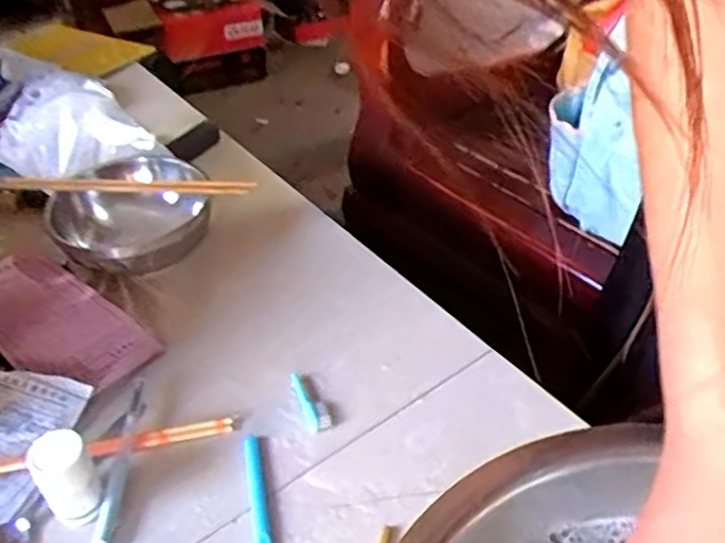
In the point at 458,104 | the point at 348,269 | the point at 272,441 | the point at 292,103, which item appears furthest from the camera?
the point at 292,103

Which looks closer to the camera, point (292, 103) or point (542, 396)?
point (542, 396)

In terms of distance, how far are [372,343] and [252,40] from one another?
1524mm

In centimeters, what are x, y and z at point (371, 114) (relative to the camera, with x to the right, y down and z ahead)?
(1.4, -25.2, 112.5)

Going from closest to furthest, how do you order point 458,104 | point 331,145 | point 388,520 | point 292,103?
point 388,520, point 458,104, point 331,145, point 292,103

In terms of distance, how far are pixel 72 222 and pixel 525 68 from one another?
797 millimetres

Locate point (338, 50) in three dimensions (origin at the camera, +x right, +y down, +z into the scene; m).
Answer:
(-0.068, -0.634, 2.015)

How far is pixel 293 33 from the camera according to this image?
2009 millimetres

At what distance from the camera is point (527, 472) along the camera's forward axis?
14.51 inches

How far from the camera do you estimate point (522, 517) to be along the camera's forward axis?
37.8 cm

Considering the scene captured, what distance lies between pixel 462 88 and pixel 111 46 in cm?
55.4

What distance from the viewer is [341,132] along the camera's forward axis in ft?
5.691

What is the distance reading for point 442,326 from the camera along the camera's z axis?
1.967 feet

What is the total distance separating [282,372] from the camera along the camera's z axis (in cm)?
57.0

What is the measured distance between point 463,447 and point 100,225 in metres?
0.411

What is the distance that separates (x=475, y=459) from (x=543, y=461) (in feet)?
0.450

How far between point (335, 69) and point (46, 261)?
4.591ft

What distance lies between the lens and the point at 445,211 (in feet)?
3.835

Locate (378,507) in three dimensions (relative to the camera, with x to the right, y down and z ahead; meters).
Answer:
(0.011, 0.159, 0.473)

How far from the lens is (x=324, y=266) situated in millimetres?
672

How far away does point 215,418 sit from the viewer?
53.1 centimetres

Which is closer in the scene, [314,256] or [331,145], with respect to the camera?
[314,256]

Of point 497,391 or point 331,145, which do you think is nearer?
point 497,391
